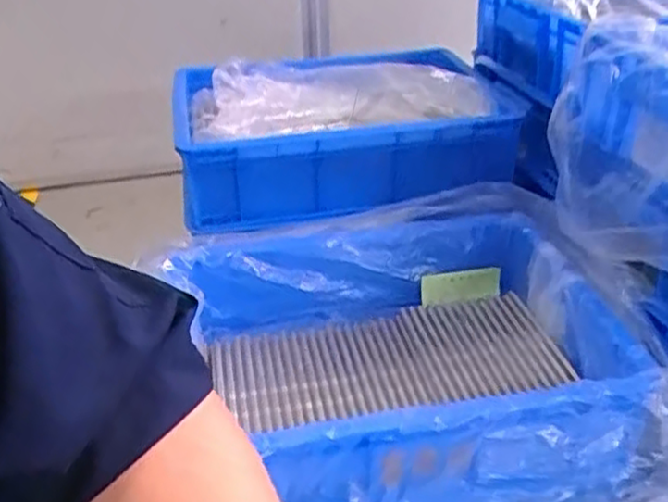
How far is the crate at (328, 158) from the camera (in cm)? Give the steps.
Edges: (173, 147), (524, 116)
Physical size ≈ 44.1 cm
Size in pixels = √((524 − 173)² + (147 − 116)²) = 352 px
Focal length ≈ 710 px
Distance = focal length × physical size ÷ size in pixels = 710 × 44.1 ÷ 352 = 89.0 cm
